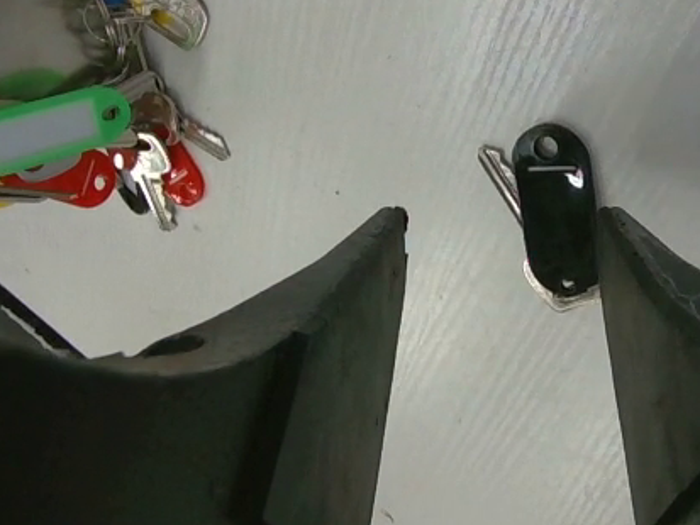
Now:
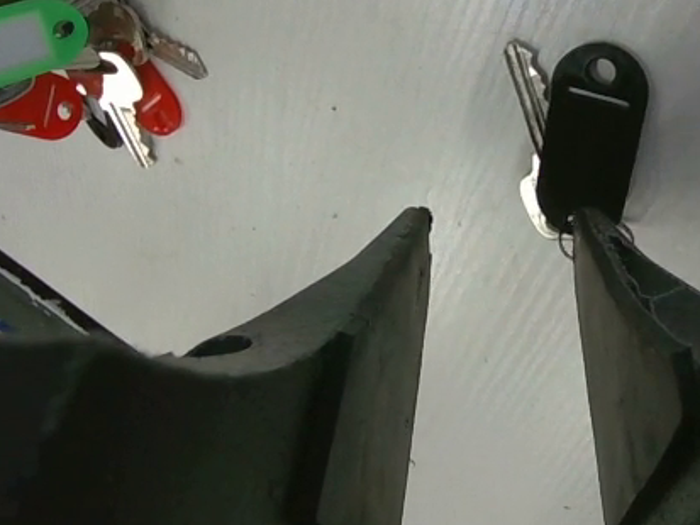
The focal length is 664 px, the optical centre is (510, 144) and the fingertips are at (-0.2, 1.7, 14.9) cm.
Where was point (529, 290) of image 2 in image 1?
[499, 358]
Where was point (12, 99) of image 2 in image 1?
[60, 171]
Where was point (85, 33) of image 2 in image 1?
[128, 116]
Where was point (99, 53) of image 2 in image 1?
[137, 134]
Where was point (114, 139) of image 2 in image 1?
[142, 207]
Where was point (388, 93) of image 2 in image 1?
[385, 183]
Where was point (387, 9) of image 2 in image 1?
[386, 114]
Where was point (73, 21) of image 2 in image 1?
[120, 106]
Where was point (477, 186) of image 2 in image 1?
[456, 264]
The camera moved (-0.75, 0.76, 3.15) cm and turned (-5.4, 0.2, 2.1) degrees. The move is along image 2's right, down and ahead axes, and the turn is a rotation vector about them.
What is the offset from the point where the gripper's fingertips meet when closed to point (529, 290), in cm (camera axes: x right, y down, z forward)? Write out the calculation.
In image 1: (499, 358)
Lens distortion: small
Corrected for the turn = (499, 358) rotated by (5.4, -0.2, -2.1) degrees = (504, 291)
Shift in x = 504 - 529 = -25 px
Pixels from centre = 504 - 510 = -6 px
Depth = (focal length * move right - pixels from centre * move ahead) / shift = (664 * (-0.75) - (-6) * 3.15) / (-25) = (-498 - (-18.9)) / (-25) = -479.1 / (-25) = 19.2 cm
Right of the camera = (x - centre x) * depth / focal length = (529 - 510) * 19.2 / 664 = 0.5 cm
Down from the camera = (y - centre y) * depth / focal length = (290 - 144) * 19.2 / 664 = 4.2 cm
From the fingertips = (right, down, depth) - fingertips = (0.5, 4.2, 19.2) - (-0.2, 1.7, 14.9) = (0.7, 2.5, 4.3) cm
Would closing now pinch that exact spot? no
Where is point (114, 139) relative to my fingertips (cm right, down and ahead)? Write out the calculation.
In image 1: (142, 207)
Lens distortion: small
Corrected for the turn = (142, 207) rotated by (5.4, -0.2, -2.1) degrees = (142, 158)
Shift in x = 142 - 114 = 28 px
Pixels from centre = 142 - 510 = -368 px
Depth = (focal length * move right - pixels from centre * move ahead) / shift = (664 * (-0.75) - (-368) * 3.15) / 28 = (-498 - (-1159.2)) / 28 = 661.2 / 28 = 23.6 cm
Right of the camera = (x - centre x) * depth / focal length = (114 - 510) * 23.6 / 664 = -14.1 cm
Down from the camera = (y - centre y) * depth / focal length = (139 - 144) * 23.6 / 664 = -0.2 cm
From the fingertips = (right, down, depth) - fingertips = (-14.1, -0.2, 23.6) - (-0.2, 1.7, 14.9) = (-13.9, -1.9, 8.7) cm
Would closing now pinch that exact spot? no
